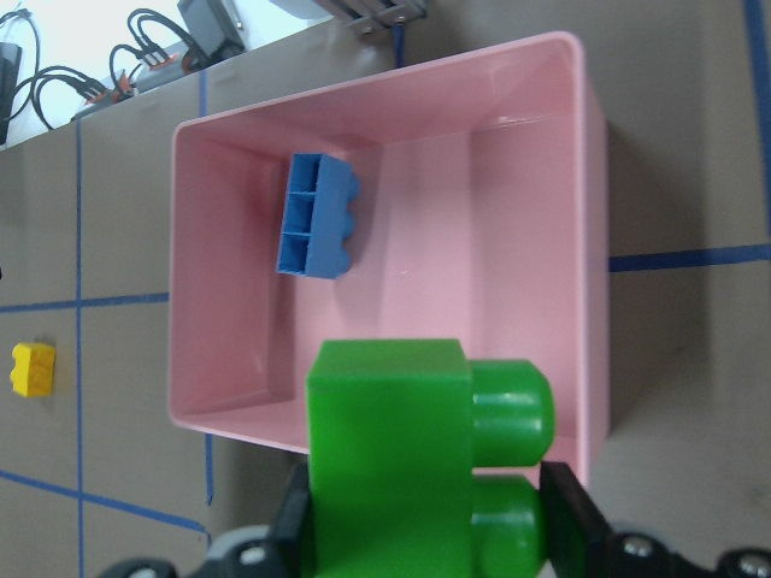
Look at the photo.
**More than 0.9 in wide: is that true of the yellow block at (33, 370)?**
yes

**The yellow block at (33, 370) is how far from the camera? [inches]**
28.2 in

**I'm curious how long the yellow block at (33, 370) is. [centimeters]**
6.9 cm

